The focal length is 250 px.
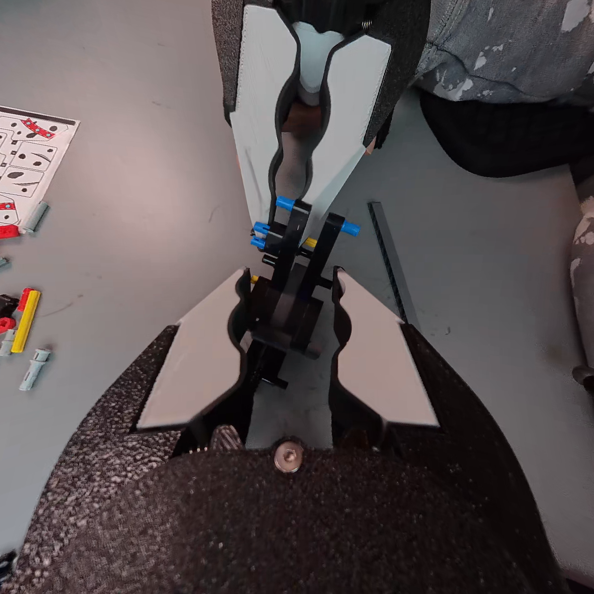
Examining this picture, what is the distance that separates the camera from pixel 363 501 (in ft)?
0.150

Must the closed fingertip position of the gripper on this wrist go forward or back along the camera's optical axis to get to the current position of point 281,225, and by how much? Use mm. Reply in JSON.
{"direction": "back", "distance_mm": 27}

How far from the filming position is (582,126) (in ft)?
0.749

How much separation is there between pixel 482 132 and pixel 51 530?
12.80 inches

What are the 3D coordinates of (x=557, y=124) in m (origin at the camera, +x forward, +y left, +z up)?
(0.225, -0.235, 0.155)

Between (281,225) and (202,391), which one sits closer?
(202,391)

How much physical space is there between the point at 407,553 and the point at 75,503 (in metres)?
0.061

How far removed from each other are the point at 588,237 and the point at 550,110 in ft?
0.422

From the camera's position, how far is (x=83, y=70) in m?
0.222

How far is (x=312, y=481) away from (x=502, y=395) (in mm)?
191

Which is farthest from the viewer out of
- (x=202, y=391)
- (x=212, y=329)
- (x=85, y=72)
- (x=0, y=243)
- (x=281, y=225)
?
(x=85, y=72)

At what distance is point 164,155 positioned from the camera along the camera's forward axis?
8.09 inches

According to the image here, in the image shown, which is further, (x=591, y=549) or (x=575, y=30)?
(x=575, y=30)

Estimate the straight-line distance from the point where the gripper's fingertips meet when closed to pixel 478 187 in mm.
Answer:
197

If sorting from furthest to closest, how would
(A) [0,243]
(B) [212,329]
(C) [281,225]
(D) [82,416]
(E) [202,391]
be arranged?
(A) [0,243]
(D) [82,416]
(C) [281,225]
(B) [212,329]
(E) [202,391]

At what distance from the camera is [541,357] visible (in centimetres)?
18.4

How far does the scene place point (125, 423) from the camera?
61 millimetres

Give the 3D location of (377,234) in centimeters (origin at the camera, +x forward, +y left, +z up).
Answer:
(20.2, -6.5, 5.1)

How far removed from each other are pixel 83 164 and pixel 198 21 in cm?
19.5

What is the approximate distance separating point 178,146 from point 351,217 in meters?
0.157

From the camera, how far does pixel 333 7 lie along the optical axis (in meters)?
0.108

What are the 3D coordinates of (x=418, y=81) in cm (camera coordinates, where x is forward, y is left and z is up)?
(23.4, -11.4, 20.3)

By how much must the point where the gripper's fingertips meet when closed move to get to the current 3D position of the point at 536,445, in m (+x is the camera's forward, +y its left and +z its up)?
(0.013, -0.160, -0.113)

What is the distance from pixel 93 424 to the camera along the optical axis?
0.199ft

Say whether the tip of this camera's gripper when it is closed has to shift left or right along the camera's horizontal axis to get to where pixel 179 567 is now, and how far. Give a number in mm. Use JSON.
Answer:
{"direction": "left", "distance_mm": 18}

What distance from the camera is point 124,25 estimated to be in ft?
0.791
